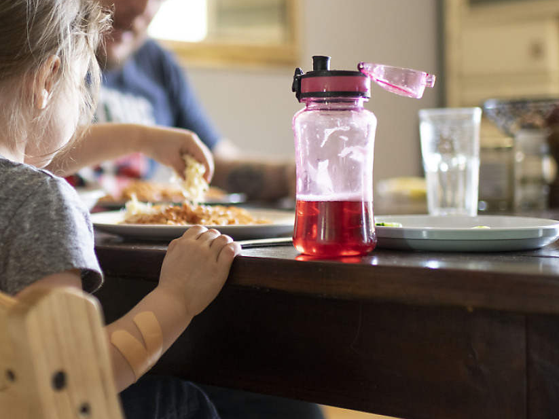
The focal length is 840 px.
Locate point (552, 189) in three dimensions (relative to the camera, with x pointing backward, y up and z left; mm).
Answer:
(-1525, 38, -482)

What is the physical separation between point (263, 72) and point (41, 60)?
241 cm

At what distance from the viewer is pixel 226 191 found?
206 centimetres

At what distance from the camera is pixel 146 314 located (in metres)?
0.75

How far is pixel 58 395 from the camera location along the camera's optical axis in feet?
1.66

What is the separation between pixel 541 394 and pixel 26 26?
584 mm

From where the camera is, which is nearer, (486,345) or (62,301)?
(62,301)

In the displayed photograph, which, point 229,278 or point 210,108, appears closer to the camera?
point 229,278

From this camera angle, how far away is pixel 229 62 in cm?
309

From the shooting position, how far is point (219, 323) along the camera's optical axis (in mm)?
851

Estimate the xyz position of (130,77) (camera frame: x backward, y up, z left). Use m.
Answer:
(-2.22, 0.36, 0.40)

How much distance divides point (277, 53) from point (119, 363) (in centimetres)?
265

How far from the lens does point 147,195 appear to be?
155cm

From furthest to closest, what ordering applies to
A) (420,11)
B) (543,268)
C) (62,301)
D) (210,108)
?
(420,11) > (210,108) > (543,268) > (62,301)

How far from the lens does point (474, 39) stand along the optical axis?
4.06 m

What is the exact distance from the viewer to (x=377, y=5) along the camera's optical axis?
151 inches

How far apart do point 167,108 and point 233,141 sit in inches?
33.5

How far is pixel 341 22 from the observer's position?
3.63 metres

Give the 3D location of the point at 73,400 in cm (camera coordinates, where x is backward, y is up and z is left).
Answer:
(-51, -12, 13)

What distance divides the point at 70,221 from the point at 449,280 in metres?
0.33

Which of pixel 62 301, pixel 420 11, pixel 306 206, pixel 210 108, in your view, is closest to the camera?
pixel 62 301

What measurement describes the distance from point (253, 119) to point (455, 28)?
144 centimetres
